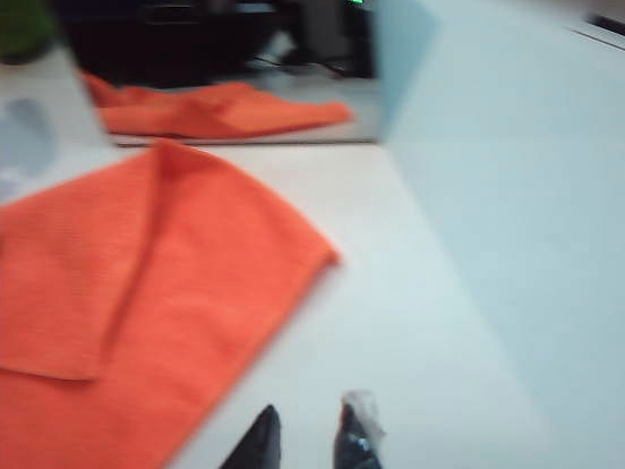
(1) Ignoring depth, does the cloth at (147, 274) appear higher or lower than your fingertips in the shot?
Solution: higher
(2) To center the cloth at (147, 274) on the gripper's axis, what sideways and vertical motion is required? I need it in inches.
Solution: 4.9 left; 4.6 down
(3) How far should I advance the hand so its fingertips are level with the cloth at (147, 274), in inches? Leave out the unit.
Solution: 7.3
